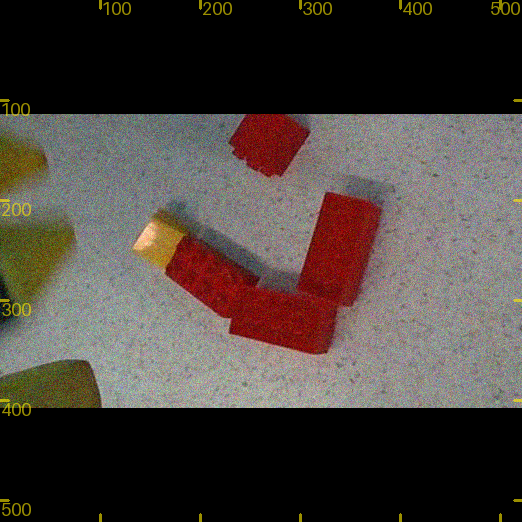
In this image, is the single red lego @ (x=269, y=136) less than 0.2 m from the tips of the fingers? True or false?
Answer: False
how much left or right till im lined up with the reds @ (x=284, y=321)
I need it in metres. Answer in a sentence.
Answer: Measured sideways from the fingers, the position of the reds @ (x=284, y=321) is 0.035 m left.
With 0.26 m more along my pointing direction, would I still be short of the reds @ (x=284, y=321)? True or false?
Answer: False
